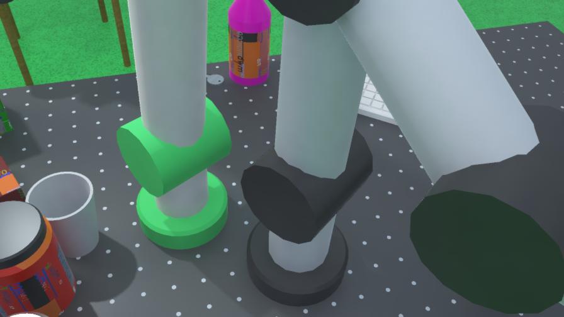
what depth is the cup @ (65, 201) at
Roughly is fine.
0.59 m
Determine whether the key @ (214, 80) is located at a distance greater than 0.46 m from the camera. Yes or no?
yes
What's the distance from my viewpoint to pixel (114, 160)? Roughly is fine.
0.71 m
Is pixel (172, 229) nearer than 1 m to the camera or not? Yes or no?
yes
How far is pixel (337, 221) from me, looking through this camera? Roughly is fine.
0.65 m
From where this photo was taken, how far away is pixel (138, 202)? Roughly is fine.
0.61 m
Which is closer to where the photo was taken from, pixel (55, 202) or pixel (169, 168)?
pixel (169, 168)
